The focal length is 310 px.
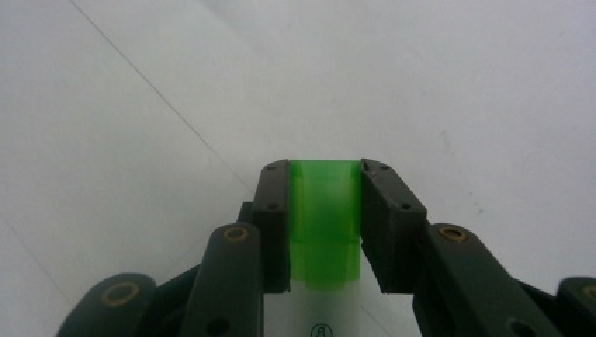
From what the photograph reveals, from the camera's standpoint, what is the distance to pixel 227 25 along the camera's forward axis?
0.163m

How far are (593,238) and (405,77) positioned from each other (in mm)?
115

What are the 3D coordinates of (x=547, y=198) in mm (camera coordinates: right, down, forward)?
(120, 15, 145)

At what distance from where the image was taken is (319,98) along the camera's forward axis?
15.5 cm

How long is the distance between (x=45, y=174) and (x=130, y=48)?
76mm

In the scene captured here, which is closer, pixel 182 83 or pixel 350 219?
pixel 350 219

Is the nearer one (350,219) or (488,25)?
(350,219)

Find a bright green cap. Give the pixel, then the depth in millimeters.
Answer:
(324, 211), 94 millimeters

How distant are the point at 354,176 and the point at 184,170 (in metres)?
0.090

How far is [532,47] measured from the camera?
0.161m

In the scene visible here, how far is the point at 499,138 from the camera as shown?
15.1 centimetres

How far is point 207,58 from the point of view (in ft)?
0.523

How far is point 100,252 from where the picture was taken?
141mm

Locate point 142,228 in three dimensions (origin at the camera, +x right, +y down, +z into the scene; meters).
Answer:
(-0.073, 0.028, 0.143)

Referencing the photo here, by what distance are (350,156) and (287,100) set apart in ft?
0.140

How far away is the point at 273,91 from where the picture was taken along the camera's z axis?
156 mm

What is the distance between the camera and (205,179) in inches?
5.81
